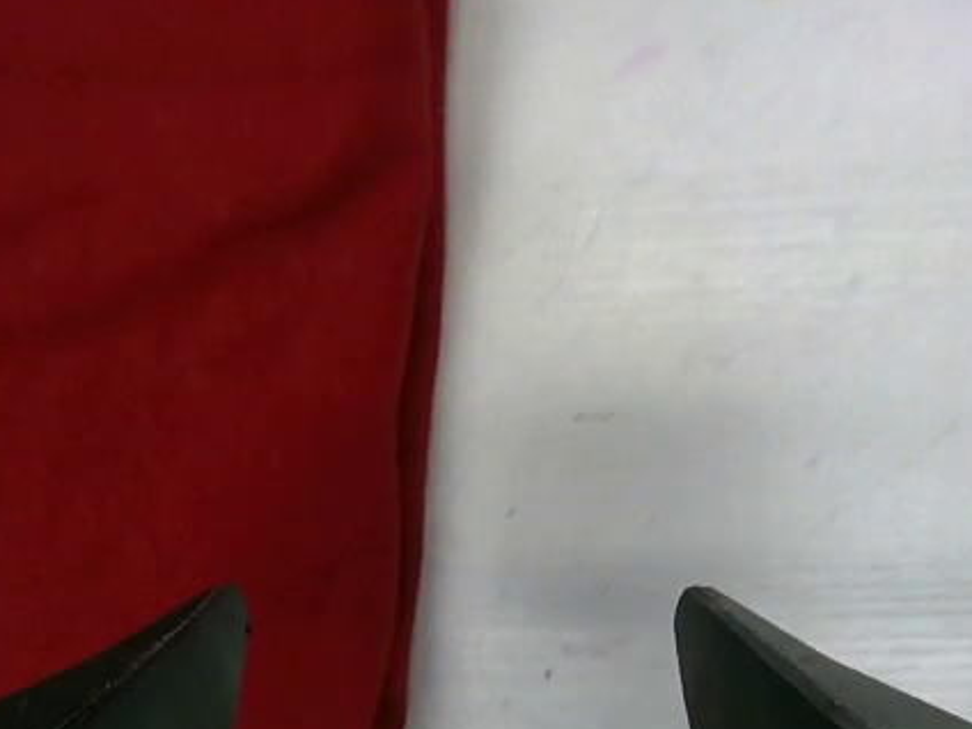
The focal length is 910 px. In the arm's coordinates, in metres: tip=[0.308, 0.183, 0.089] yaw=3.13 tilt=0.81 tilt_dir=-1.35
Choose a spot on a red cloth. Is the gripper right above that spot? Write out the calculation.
Red cloth: pixel (79, 223)
Where the gripper would land: (539, 542)
Error right in the picture ≈ -0.118 m
Error up in the picture ≈ 0.083 m
Picture right, in the arm's axes = (cos(yaw), sin(yaw)) = (cos(3.13), sin(3.13)) = (-1.000, 0.012)
Picture up, in the arm's axes = (-sin(yaw), cos(yaw)) = (-0.012, -1.000)
Move = error right × picture right + error up × picture up = -0.118 × (-1.000, 0.012) + 0.083 × (-0.012, -1.000) = (0.117, -0.084) m
Target = tip + move = (0.308, 0.183) + (0.117, -0.084) = (0.425, 0.099) m
Length of the move = √(0.117² + (-0.084)²) = 0.144 m
Lined up (within 0.02 m)? 0.144 ≥ 0.02, so no
